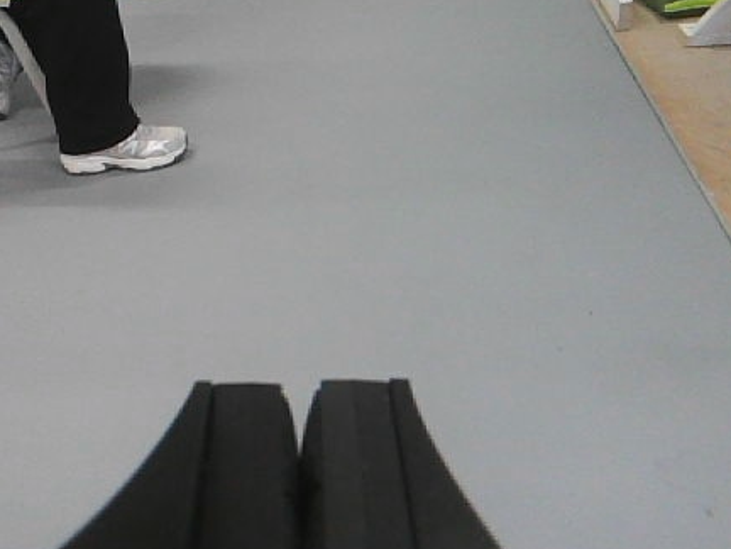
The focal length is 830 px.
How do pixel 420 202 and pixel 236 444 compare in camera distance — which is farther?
pixel 420 202

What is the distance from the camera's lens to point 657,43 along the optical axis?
2.189 m

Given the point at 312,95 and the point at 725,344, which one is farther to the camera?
the point at 312,95

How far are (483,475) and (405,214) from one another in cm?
63.2

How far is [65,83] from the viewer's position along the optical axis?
173.9cm

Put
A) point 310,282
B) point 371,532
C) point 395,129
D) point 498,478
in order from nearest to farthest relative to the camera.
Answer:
point 371,532 < point 498,478 < point 310,282 < point 395,129

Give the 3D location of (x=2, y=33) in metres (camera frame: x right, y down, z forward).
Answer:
(-0.899, -0.598, 1.998)

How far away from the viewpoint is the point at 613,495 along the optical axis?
115.8 cm

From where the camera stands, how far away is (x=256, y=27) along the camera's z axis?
97.12 inches

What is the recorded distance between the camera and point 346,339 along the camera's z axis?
140.2 cm

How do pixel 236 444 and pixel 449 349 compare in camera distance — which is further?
pixel 449 349

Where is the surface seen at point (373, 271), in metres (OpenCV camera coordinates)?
(0.014, -0.005, 1.538)

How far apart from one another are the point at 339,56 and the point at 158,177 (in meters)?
0.702

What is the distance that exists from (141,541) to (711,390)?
131.7 cm

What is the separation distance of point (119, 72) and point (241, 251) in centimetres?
52.2

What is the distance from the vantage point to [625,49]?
7.121 ft

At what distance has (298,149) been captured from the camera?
74.59 inches

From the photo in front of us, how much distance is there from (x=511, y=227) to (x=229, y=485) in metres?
1.546

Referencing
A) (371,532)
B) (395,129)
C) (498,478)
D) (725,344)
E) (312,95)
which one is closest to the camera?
(371,532)

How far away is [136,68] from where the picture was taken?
7.475 ft

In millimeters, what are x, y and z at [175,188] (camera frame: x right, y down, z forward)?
(-412, -186, 1786)

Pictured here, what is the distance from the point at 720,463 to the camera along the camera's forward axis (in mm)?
1195

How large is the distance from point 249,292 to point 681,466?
0.741m
